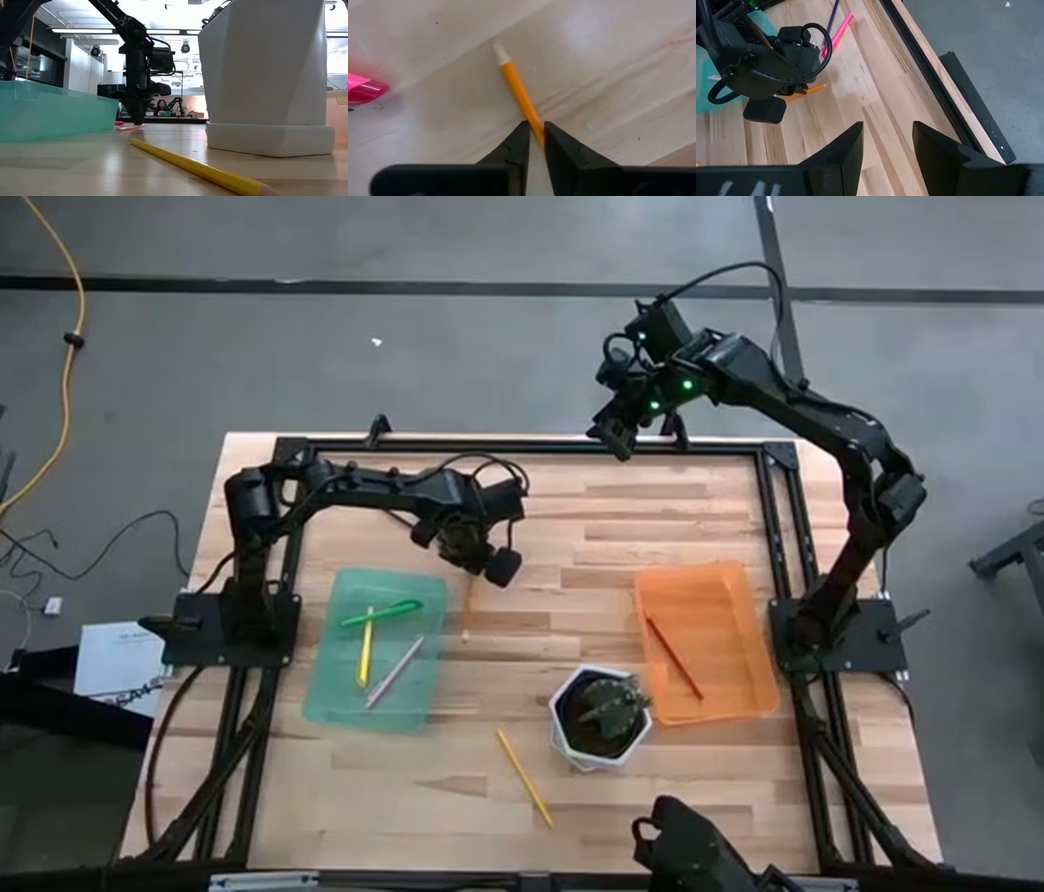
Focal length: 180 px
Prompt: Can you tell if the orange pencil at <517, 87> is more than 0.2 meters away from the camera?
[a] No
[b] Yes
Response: a

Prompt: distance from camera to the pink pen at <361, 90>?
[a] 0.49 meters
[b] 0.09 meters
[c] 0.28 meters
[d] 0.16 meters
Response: b

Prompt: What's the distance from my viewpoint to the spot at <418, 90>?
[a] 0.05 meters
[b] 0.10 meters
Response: b

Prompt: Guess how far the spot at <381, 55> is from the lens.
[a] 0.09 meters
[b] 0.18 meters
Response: a

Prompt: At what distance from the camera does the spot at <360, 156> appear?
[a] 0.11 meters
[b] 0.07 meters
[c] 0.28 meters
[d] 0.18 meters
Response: a

